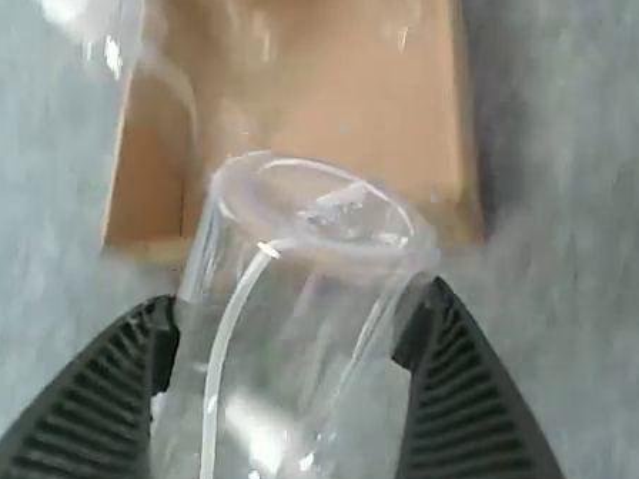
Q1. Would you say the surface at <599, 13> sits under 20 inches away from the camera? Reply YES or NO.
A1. YES.

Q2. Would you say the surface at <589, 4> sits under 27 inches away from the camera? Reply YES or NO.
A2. YES.

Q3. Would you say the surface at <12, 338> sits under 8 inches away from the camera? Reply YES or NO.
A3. NO.

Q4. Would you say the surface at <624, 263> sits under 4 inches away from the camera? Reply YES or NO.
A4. NO.

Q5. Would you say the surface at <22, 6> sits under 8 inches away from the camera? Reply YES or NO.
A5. NO.

